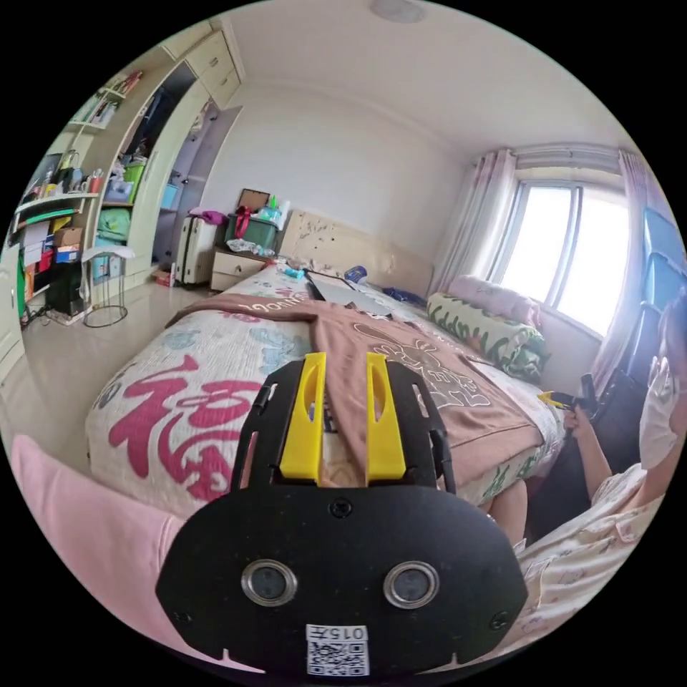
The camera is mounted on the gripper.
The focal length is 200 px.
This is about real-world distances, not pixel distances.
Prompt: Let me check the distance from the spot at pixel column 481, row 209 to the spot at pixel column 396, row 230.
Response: ~1.32 meters.

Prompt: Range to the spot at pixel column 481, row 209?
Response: ~1.98 meters.

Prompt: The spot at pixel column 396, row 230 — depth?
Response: ~2.67 meters.

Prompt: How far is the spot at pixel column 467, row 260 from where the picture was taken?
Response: ~2.18 meters.

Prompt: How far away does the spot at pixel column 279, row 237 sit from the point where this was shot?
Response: ~2.36 meters.

